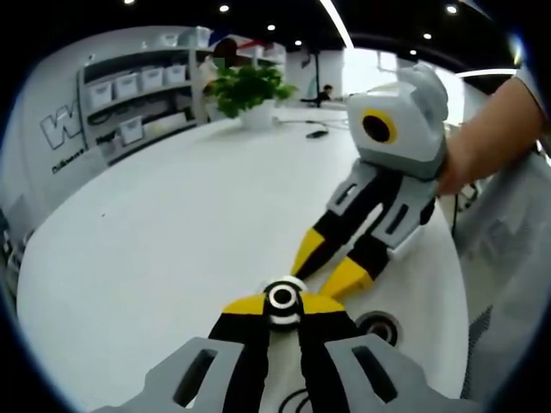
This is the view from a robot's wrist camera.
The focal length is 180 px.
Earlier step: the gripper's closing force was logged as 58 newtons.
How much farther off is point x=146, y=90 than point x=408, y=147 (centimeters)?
about 116.4 cm
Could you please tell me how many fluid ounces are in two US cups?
Two US cups contain 16 US fluid ounces.
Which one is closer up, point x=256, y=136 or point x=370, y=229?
point x=370, y=229
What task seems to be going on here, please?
Handling small round metal parts with two grippers
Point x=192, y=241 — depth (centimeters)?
about 19.8 cm
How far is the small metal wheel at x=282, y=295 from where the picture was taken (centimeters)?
about 12.0 cm
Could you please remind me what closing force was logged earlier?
58 newtons
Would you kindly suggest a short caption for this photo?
Two grippers meeting over a white table
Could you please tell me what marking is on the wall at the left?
There is a large outlined letter W with smaller dark lettering beneath it.
